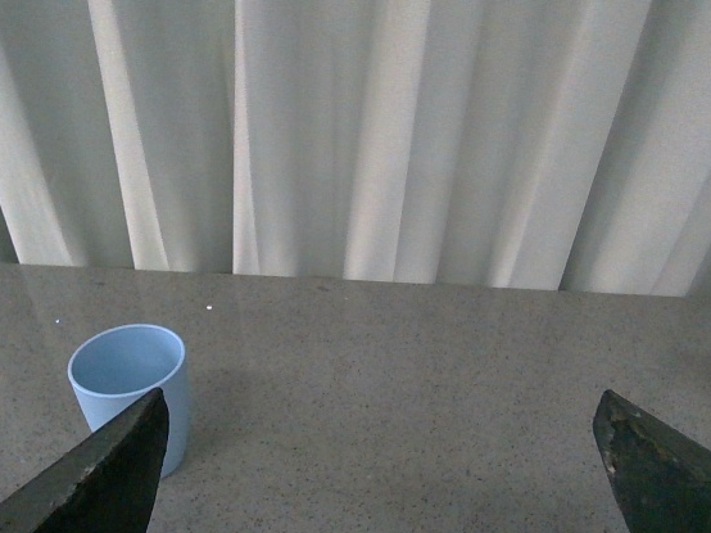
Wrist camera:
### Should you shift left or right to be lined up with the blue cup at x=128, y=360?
Left.

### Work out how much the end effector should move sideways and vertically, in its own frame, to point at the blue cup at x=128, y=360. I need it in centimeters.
Left: 16.7 centimeters and down: 17.4 centimeters.

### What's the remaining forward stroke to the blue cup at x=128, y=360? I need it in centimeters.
24.9 centimeters.

